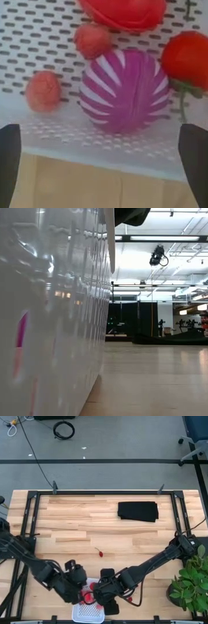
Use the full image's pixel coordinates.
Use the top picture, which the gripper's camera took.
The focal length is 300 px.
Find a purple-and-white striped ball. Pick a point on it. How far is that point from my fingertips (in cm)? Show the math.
Where the fingertips would meet: at (104, 133), depth ≈ 10.9 cm
Purple-and-white striped ball: at (124, 89), depth ≈ 17.2 cm
Ahead = object depth - fingertip depth = 17.2 - 10.9 = 6.3 cm
Right of the fingertips ≈ 1.7 cm
Down from the fingertips ≈ -1.4 cm
Total distance = √(ahead² + right² + down²) = √(6.3² + 1.7² + (-1.4)²) = 6.7 cm
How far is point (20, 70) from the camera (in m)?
0.228
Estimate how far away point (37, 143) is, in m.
0.159
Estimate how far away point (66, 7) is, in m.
0.225
